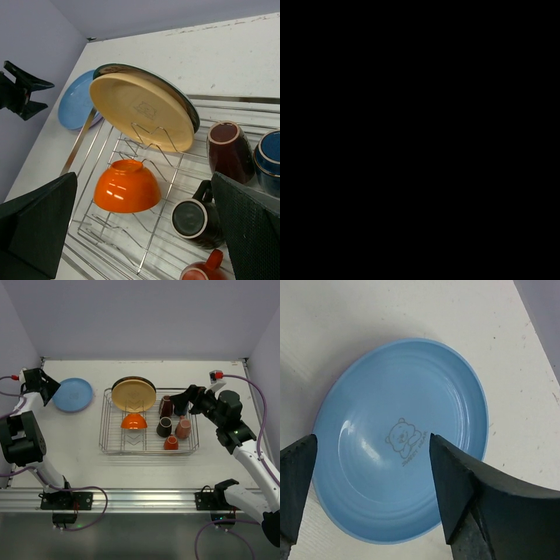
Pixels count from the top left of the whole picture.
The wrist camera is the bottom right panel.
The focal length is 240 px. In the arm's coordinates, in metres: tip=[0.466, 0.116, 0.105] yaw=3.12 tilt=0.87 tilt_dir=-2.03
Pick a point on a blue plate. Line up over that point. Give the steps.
Blue plate: pixel (404, 441)
Going straight down, the gripper lands at: (335, 434)
Gap right in the image ≈ 0.075 m
Gap up in the image ≈ -0.014 m
Image right, in the arm's axes = (cos(yaw), sin(yaw)) = (cos(3.12), sin(3.12)) = (-1.000, 0.022)
Image up, in the arm's axes = (-sin(yaw), cos(yaw)) = (-0.022, -1.000)
Move = gap right × image right + gap up × image up = 0.075 × (-1.000, 0.022) + (-0.014) × (-0.022, -1.000) = (-0.075, 0.016) m
New position = tip + move = (0.466, 0.116) + (-0.075, 0.016) = (0.391, 0.132) m
Distance to move = √((-0.075)² + 0.016²) = 0.077 m
Already lined up (within 0.02 m)? 0.077 ≥ 0.02, so no
